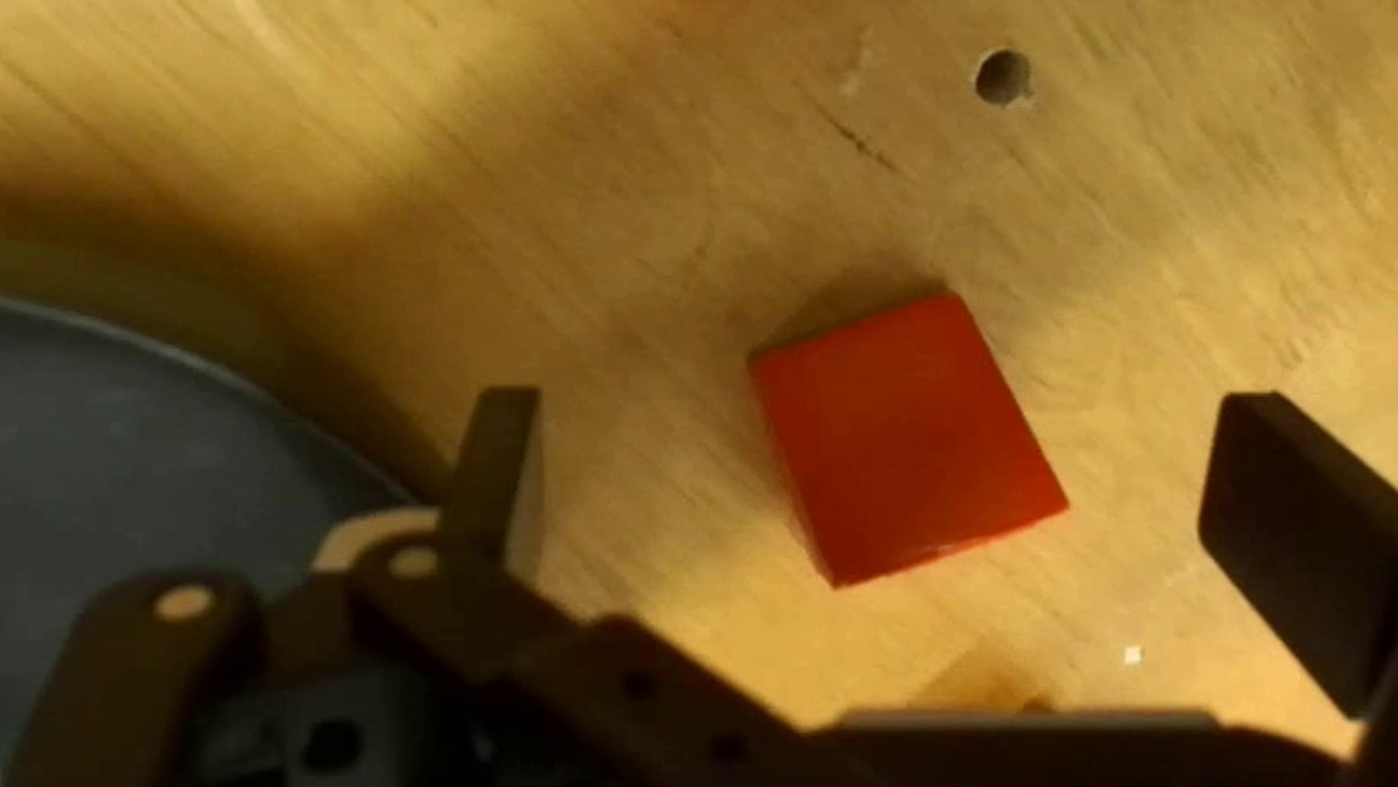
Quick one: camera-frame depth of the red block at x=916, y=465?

20.4 cm

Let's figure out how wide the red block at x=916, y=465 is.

4.0 cm

